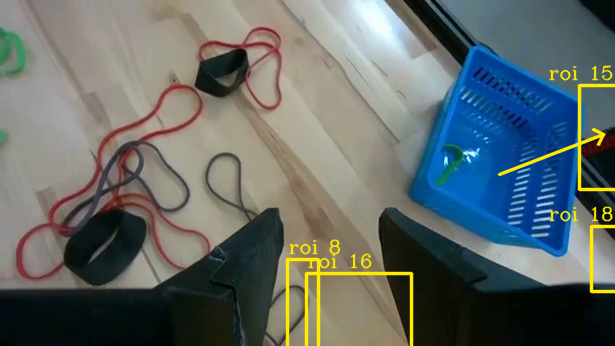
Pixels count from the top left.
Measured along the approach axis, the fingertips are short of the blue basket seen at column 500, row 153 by 19.8 centimeters.
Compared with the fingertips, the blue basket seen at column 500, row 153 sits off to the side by 18.1 centimeters to the right.
